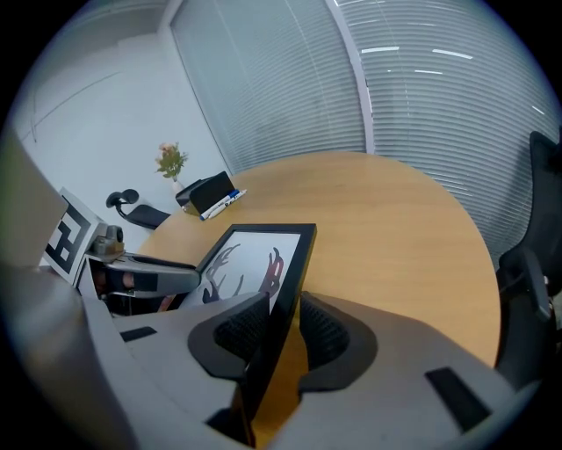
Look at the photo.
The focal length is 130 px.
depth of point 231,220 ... 30.2 cm
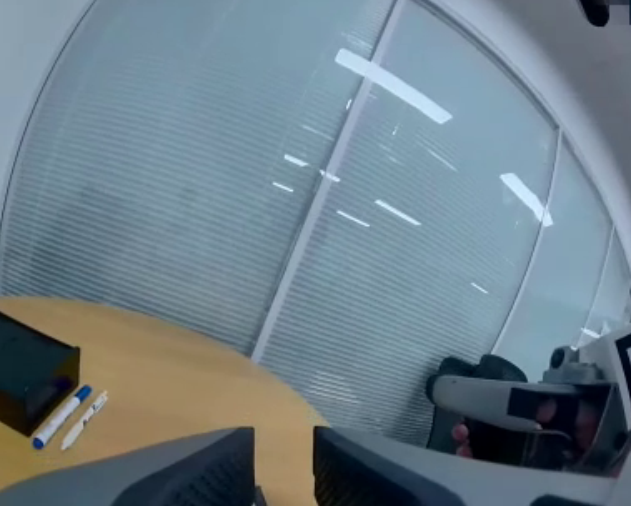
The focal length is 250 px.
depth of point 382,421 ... 106.5 cm
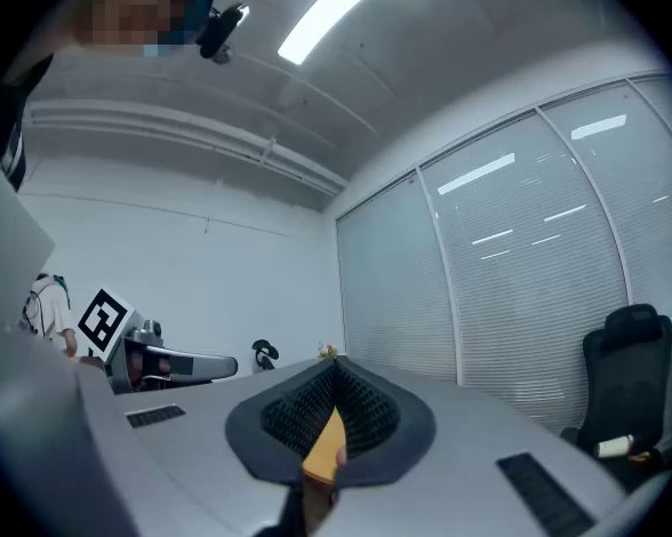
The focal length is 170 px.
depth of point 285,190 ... 234.4 cm
